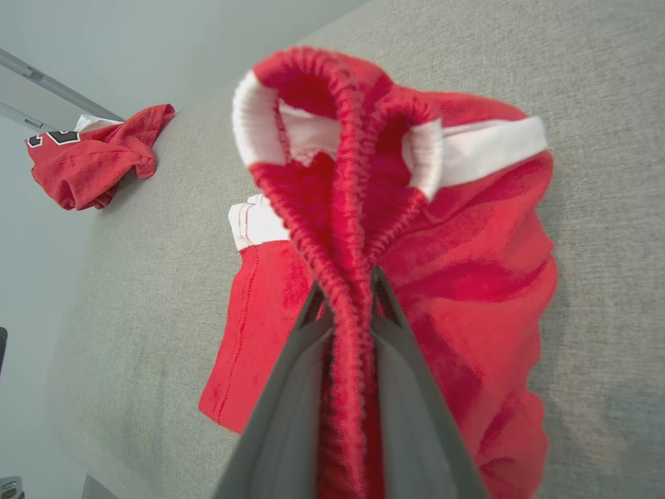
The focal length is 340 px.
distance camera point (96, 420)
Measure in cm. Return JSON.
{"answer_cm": 36}
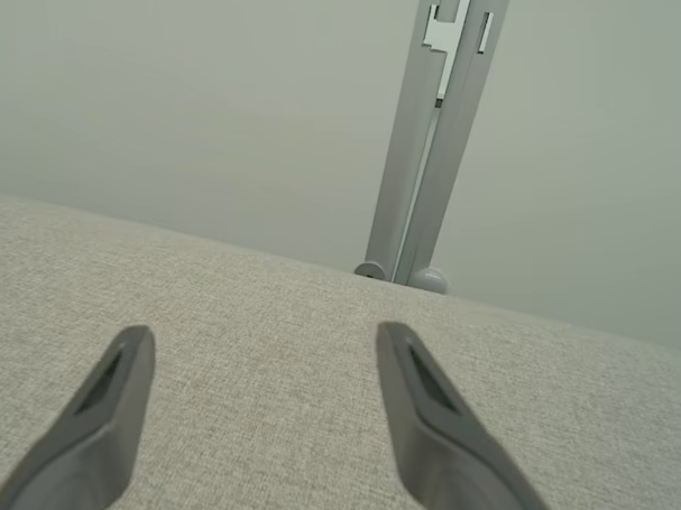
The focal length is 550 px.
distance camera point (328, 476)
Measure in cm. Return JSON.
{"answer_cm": 19}
